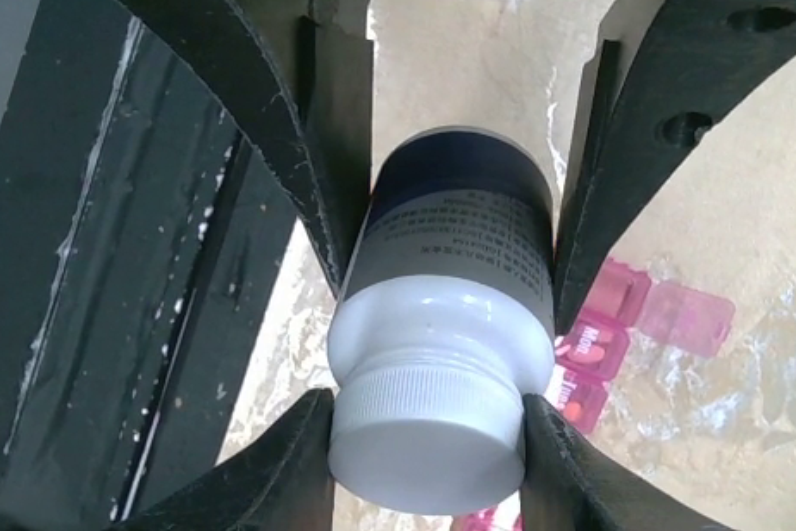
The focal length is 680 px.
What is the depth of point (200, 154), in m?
0.34
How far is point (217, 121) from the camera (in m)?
0.34
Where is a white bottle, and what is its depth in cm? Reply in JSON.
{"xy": [440, 342], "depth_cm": 13.0}
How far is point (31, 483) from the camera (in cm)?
34.6
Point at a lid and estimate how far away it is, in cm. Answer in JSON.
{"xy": [424, 435], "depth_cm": 12.6}
